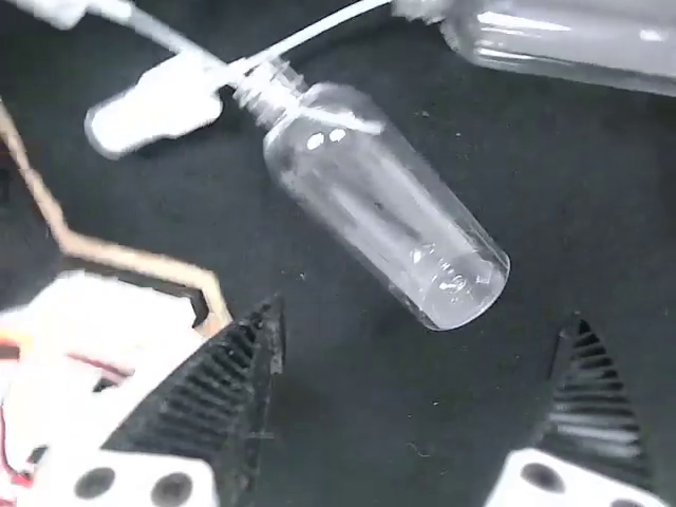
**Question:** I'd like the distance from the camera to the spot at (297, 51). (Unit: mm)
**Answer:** 173

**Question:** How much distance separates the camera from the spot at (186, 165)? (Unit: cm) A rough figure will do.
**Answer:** 19

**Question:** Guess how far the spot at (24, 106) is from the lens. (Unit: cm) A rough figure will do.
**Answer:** 18

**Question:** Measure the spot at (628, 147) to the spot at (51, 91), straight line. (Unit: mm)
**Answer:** 222

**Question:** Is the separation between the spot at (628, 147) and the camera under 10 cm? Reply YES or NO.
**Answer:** NO

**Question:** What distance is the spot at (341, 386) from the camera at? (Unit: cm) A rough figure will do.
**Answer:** 23

